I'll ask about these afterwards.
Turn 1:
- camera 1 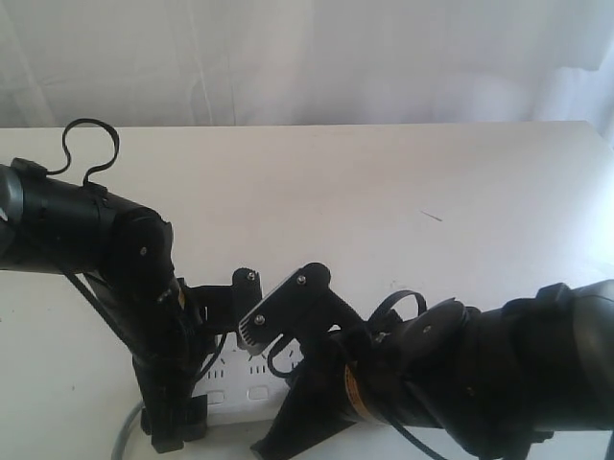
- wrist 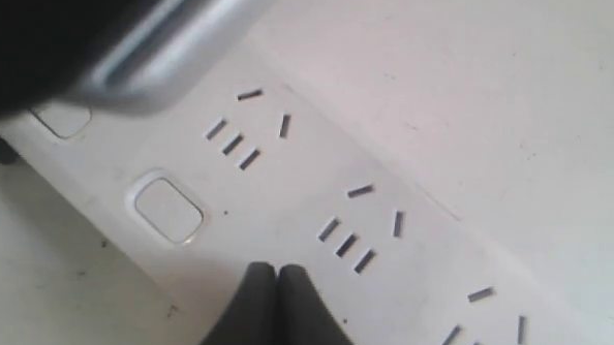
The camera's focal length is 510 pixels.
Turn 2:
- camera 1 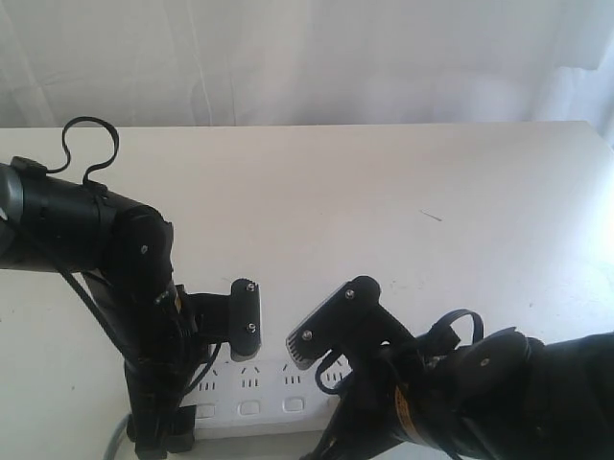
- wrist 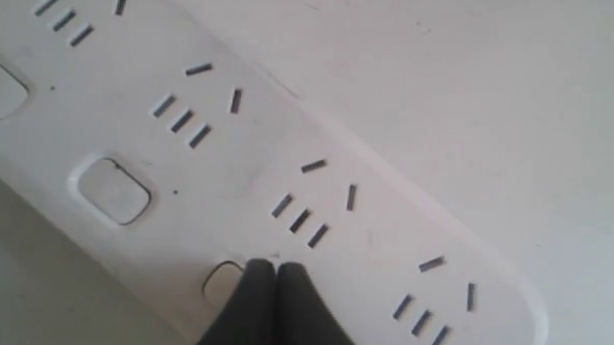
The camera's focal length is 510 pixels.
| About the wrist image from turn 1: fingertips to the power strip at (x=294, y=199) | 0.04m |
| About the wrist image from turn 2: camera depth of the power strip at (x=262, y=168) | 0.13m |
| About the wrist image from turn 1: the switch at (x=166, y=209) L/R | left |
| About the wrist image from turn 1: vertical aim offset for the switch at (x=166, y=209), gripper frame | up 0.02m |
